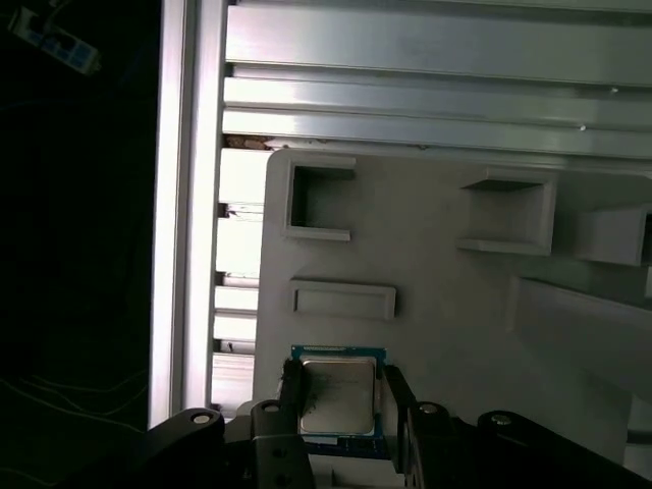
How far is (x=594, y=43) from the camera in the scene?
0.731 ft

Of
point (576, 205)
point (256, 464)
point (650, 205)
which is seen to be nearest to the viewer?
point (256, 464)

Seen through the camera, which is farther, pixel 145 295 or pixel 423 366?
pixel 145 295

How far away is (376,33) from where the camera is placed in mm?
225

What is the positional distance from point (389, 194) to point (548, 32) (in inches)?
5.01

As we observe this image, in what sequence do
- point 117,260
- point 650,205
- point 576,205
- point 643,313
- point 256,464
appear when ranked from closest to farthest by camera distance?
point 256,464
point 643,313
point 650,205
point 576,205
point 117,260

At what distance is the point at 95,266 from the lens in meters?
1.089

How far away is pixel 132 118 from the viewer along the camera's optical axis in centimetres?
105.5

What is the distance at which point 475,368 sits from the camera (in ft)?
0.753

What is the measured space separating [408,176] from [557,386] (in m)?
0.148

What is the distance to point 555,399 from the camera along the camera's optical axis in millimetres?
230

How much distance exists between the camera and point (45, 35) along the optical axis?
1.038m

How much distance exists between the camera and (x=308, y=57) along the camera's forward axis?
0.227 meters

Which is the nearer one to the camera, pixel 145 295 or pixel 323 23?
pixel 323 23

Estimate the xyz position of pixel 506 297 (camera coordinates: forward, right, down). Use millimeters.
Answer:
(226, 103, 26)

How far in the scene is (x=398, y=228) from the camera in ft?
0.737

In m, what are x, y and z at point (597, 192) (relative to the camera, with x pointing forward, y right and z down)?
(0.222, 0.152, -0.034)

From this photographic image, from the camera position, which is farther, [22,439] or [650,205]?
[22,439]

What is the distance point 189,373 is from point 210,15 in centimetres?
20.8

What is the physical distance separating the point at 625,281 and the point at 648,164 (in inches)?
2.71

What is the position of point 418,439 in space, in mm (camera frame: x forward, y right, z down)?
(97, 23, 45)

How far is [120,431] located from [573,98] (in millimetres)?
1290

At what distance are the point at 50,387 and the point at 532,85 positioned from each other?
1347 mm
